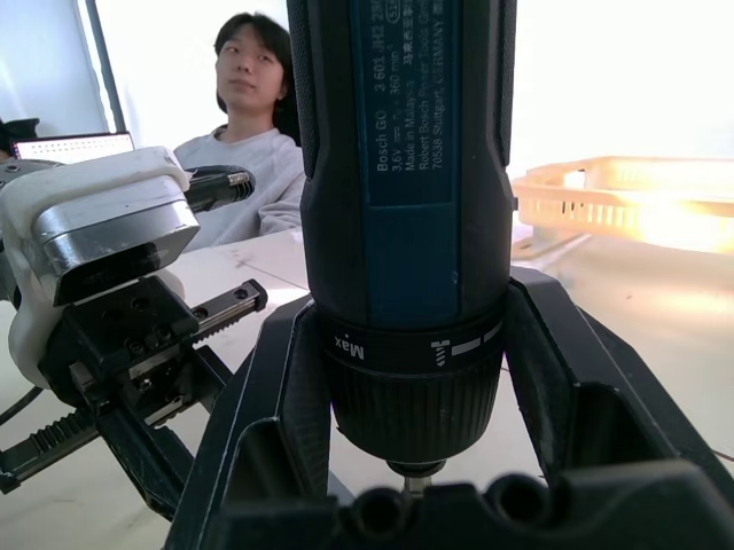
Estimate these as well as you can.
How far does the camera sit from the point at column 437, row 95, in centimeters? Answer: 6.2 cm.
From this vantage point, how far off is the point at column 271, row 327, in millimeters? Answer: 79 mm.
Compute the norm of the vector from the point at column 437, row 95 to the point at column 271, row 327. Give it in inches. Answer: 1.8 in.
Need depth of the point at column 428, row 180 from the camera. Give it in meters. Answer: 0.065 m.
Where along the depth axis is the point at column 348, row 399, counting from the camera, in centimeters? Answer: 8.7 cm.
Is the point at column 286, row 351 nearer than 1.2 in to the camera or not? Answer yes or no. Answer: No.
